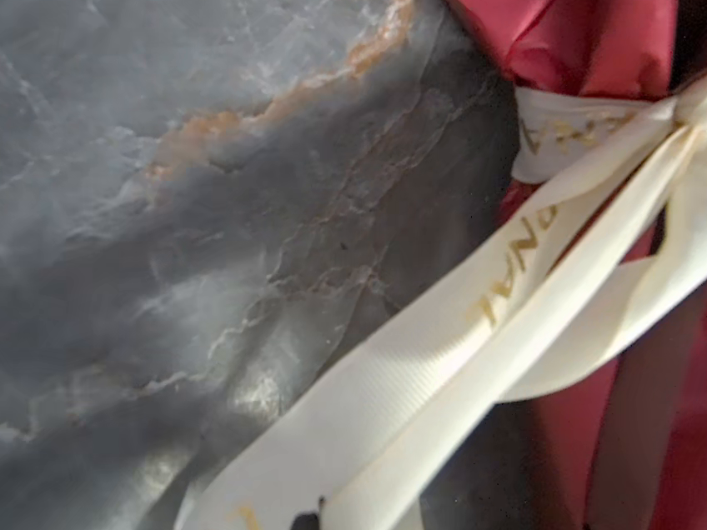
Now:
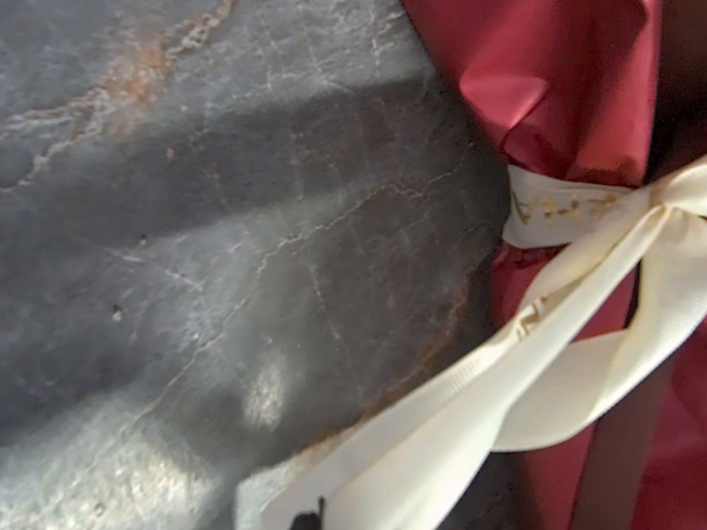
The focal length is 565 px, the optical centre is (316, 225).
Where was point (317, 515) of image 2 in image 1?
on the gripper
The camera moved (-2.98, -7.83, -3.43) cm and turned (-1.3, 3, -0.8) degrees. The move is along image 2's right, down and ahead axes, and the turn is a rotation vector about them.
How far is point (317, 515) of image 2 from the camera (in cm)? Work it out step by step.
Match in image 1: it moves with the camera, so can't triangulate
Estimated depth ≈ 8.9 cm
